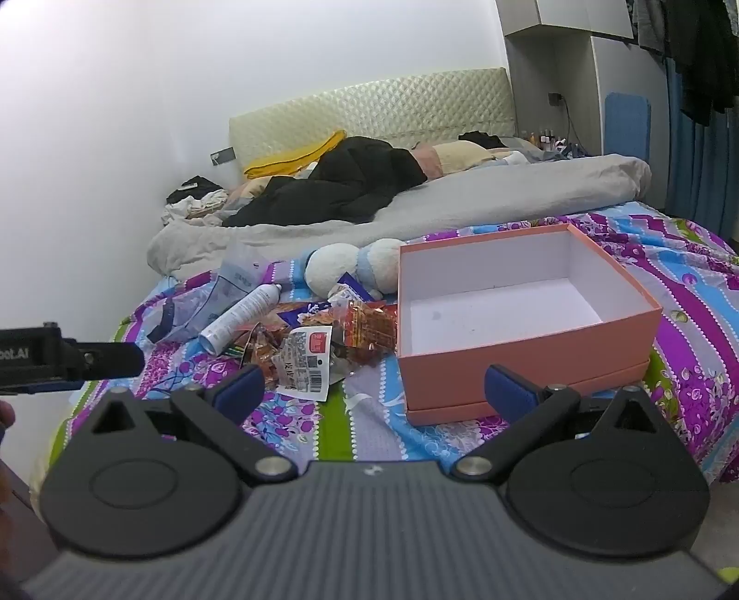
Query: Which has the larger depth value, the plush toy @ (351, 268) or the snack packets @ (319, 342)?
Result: The plush toy lies farther out.
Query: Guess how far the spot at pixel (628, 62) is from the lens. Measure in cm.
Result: Its depth is about 132cm.
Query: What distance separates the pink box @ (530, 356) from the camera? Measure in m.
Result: That's 0.34m.
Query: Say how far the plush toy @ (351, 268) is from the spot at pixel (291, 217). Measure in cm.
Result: Roughly 40cm.
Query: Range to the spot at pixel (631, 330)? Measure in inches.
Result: I'd estimate 13in.
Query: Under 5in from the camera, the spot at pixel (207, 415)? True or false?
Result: true
